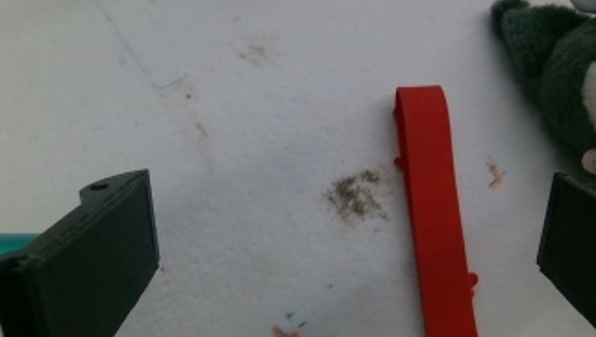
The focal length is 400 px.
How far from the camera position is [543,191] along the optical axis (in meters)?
0.153

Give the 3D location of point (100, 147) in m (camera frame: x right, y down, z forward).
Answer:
(-0.072, -0.008, 0.148)

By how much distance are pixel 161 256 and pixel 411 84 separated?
11.8cm

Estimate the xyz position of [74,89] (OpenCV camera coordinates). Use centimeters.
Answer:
(-8.6, -3.0, 15.6)

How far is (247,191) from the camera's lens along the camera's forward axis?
146 millimetres

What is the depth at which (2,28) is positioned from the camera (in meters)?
0.165

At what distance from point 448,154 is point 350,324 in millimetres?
69

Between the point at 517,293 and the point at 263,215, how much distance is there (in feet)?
0.304

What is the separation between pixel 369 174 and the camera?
15.1cm

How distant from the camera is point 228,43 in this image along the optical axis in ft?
0.555

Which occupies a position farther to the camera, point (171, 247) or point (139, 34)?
point (139, 34)

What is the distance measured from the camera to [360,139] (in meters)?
0.156

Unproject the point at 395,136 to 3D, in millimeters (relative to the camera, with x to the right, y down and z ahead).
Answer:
(39, -13, 158)

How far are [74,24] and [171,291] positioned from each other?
4.65 inches

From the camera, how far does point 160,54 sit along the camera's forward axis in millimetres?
165

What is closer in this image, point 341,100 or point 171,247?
point 171,247

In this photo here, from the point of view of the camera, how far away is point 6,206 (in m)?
0.138

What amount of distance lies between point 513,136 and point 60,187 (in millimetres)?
174

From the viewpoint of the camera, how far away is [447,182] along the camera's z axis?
5.56 inches

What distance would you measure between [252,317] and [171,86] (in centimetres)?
9.3

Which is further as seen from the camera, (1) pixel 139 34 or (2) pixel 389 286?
(1) pixel 139 34
